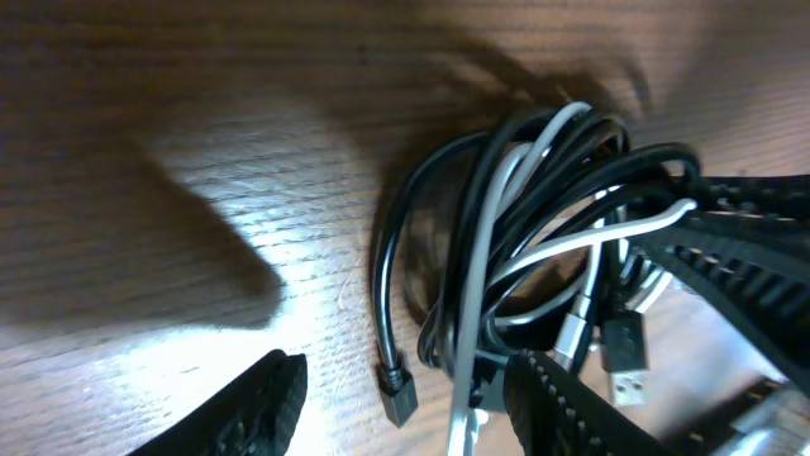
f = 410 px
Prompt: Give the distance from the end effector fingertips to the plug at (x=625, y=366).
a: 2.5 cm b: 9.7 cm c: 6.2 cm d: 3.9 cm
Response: b

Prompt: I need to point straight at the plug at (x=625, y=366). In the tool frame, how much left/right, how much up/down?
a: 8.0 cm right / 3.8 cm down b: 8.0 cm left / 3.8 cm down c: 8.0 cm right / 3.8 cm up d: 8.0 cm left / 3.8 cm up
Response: a

